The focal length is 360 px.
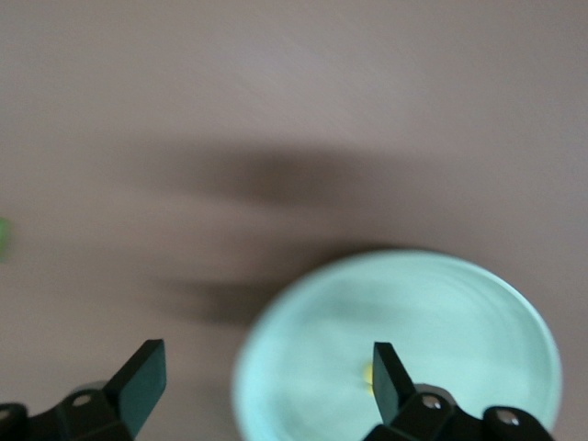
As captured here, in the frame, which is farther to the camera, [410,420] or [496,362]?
[496,362]

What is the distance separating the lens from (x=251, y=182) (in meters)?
0.218

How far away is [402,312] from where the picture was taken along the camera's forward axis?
0.228 m

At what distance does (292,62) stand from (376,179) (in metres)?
0.084

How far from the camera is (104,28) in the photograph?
200 millimetres

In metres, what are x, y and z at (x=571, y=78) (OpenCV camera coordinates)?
(0.155, -0.081, 0.198)

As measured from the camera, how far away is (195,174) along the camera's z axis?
21.8 cm

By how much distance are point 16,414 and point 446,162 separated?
0.222 metres

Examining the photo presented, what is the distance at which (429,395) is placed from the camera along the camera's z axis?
0.106 metres

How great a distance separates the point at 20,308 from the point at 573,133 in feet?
1.218

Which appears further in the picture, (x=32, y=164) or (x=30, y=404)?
(x=30, y=404)

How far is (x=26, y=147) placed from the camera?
0.712 feet

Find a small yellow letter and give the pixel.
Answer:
[367,375]

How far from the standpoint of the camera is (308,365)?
0.238 metres

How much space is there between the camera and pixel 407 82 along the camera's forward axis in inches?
7.94

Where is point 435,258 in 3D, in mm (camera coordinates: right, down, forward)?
(80, 21, 203)

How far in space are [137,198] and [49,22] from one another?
109mm

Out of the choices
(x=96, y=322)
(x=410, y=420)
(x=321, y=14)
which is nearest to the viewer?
(x=410, y=420)
